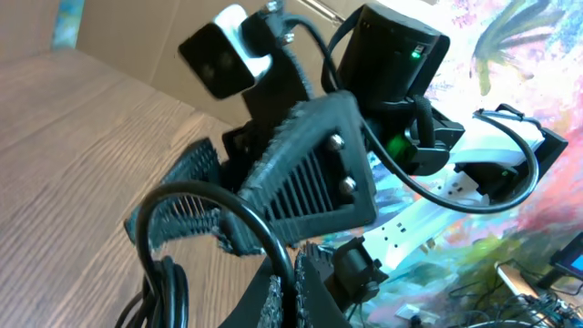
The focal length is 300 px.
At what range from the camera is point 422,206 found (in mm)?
466

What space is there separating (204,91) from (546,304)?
4.873 ft

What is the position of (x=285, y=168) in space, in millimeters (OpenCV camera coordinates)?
(-3, 1, 116)

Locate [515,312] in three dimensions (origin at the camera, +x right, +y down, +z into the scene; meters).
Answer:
(0.868, 0.579, 1.143)

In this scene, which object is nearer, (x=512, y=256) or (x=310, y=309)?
(x=310, y=309)

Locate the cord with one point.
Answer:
(231, 200)

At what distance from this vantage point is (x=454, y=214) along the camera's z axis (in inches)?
17.79

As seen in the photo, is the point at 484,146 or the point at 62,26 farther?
the point at 62,26

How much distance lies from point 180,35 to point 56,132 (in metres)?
0.416

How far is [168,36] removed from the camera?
816mm

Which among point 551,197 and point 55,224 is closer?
point 55,224

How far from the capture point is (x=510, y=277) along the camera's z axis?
1.271 m

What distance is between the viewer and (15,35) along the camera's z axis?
0.634 meters

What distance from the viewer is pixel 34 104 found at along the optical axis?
0.581m

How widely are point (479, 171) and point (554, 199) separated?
3.599 feet

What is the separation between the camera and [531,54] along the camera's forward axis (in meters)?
0.902

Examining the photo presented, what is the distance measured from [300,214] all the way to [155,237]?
8.3cm

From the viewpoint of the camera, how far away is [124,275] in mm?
421
